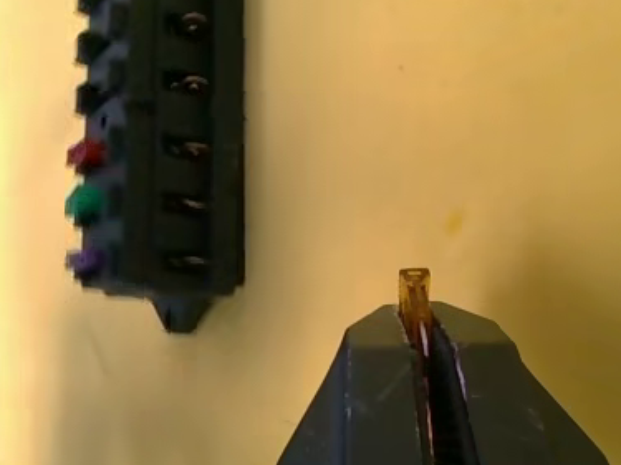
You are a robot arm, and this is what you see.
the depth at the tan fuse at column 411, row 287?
99 mm
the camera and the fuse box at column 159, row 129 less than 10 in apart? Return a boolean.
True
